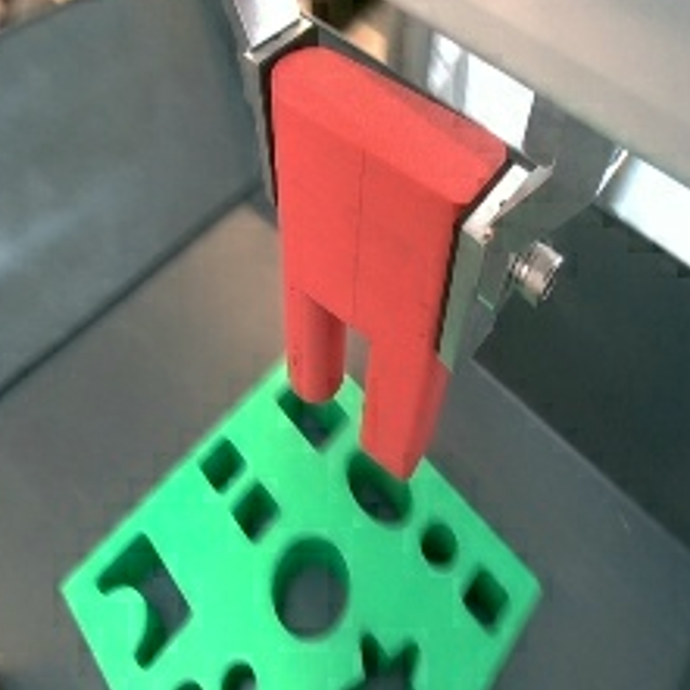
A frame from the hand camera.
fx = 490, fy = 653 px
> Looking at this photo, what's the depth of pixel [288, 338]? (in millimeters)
177
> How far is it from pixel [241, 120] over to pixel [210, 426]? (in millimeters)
293
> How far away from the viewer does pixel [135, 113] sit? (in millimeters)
508
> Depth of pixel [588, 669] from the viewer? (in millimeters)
350
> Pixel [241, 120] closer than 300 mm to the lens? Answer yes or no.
no
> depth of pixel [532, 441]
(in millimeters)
436
